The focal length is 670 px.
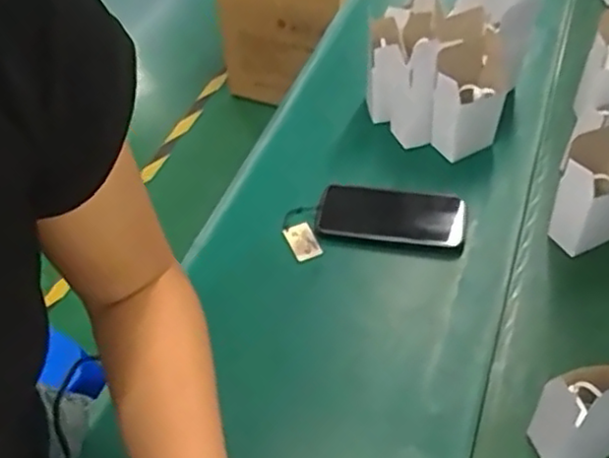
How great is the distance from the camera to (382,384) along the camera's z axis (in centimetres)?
66.7

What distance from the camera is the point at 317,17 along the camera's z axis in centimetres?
182.7

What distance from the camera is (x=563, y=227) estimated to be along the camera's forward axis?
0.726 meters

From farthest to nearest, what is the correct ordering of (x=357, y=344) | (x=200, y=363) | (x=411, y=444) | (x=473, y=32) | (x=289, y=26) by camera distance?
(x=289, y=26) > (x=473, y=32) > (x=357, y=344) > (x=411, y=444) > (x=200, y=363)

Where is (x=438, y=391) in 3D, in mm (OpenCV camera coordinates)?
(129, 157, 642)

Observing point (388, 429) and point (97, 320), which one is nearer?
point (97, 320)

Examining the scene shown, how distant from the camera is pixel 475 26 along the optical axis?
0.839m

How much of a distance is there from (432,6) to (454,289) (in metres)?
0.382

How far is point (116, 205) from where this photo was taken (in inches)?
14.36

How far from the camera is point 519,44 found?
1.019 metres

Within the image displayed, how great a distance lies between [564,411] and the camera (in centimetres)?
53.4

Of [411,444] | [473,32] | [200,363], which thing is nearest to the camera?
[200,363]

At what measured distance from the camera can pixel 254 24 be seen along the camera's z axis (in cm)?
201.1

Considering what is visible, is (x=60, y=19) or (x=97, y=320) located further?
(x=97, y=320)

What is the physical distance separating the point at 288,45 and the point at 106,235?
1.669 metres

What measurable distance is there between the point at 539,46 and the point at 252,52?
1164 mm

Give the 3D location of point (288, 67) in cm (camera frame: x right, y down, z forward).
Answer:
(-4.6, -47.6, 197.4)

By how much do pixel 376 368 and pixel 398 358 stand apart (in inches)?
1.01

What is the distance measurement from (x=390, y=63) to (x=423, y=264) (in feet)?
0.818

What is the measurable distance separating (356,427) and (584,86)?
52.8cm

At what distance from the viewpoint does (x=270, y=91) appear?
202.6cm

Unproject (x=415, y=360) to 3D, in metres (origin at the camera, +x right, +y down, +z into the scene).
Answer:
(0.112, 0.133, 0.671)

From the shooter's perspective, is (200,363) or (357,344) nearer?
(200,363)
